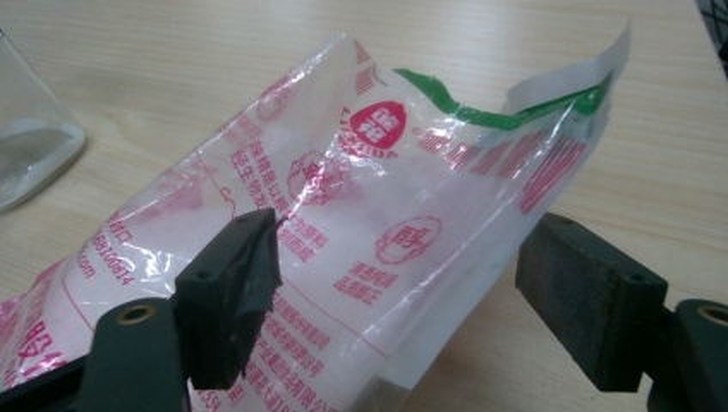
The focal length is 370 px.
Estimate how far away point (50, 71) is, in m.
0.283
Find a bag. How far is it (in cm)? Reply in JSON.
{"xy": [370, 232], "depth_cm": 11.3}
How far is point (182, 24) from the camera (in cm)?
32.1
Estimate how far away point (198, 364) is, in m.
0.066
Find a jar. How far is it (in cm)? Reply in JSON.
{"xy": [30, 146], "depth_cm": 19.0}
